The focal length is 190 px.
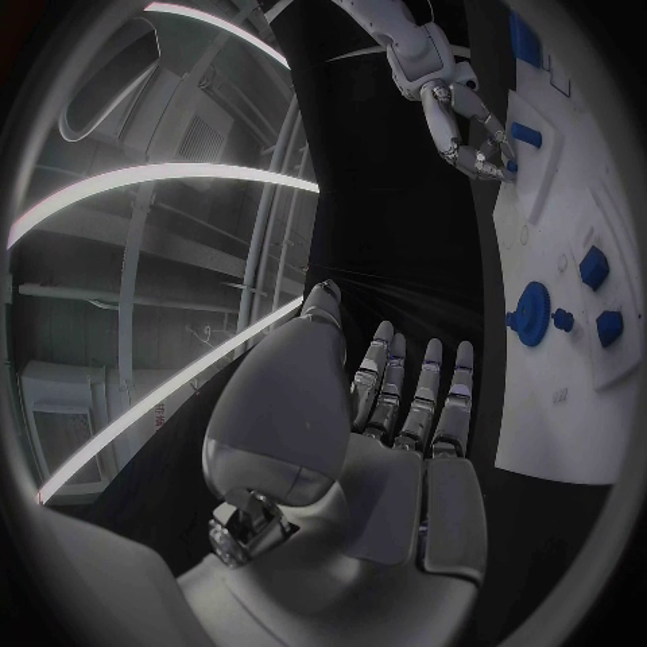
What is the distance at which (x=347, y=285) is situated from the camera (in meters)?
1.368
